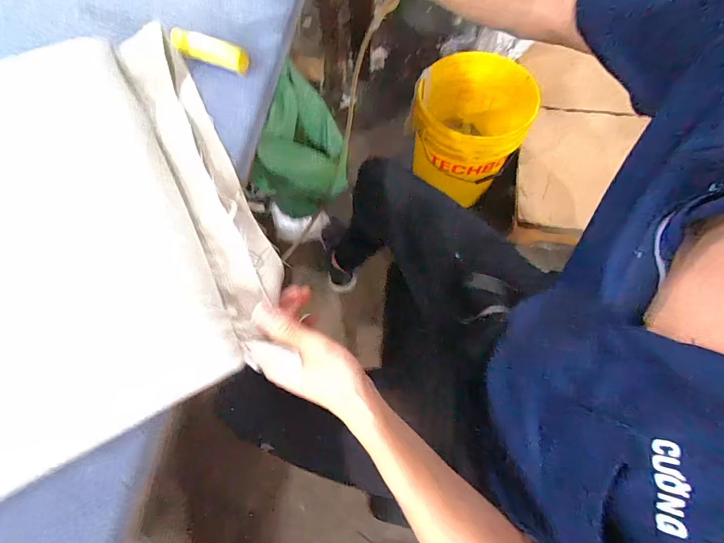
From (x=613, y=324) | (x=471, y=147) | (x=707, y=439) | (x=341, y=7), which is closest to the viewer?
(x=707, y=439)

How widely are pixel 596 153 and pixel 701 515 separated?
1.223 metres

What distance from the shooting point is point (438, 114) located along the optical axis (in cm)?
124.4

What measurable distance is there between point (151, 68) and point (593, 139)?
49.42 inches

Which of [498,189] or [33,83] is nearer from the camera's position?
[33,83]

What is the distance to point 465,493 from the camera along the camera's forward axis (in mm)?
351

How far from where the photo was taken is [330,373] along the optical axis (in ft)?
1.050

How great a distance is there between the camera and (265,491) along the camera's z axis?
2.984 feet

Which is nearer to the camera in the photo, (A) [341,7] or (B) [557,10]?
(B) [557,10]

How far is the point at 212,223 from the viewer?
0.356m

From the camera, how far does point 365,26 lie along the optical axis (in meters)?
1.515

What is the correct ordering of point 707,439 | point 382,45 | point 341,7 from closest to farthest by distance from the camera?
point 707,439 < point 341,7 < point 382,45

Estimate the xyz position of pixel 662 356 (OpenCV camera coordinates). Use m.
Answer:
(0.161, 0.046, 0.206)

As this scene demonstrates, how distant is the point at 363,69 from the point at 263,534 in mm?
1696

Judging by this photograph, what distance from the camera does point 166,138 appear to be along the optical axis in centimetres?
40.3

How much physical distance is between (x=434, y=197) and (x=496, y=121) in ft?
1.031

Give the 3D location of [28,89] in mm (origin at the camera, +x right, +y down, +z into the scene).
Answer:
(-369, -201, 388)

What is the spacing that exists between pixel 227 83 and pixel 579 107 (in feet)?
4.191

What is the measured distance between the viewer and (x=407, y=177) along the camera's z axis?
1262 mm

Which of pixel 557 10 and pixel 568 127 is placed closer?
pixel 557 10

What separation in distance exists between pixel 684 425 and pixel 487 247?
110.9 cm

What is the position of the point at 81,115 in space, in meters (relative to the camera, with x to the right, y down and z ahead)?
(-0.319, -0.178, 0.402)

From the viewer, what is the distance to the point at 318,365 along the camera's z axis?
12.49 inches
